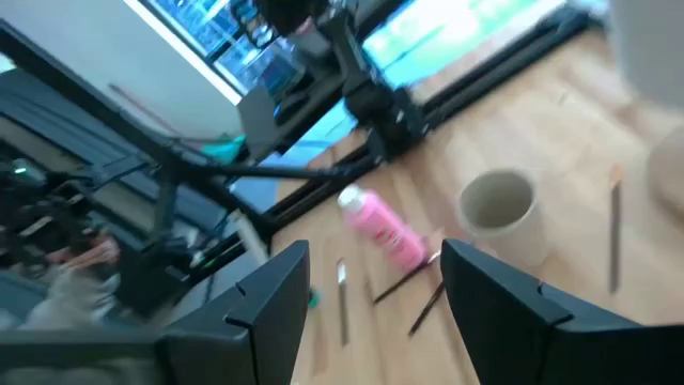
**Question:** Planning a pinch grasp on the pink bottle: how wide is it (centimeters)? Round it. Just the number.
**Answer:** 5

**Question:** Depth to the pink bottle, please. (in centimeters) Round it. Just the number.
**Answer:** 43

